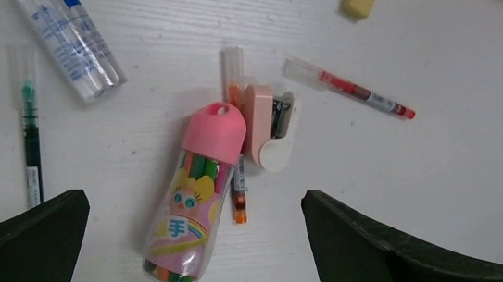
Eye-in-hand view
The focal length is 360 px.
Query: If a crop box centered on the beige eraser were slid until it was centered on the bottle at pixel (49, 4), would it slide right or left?
Result: Left.
Query: In a copy of this image mirrored left-to-right, is the bottle at pixel (49, 4) to the left or right of the beige eraser?
Result: Right.
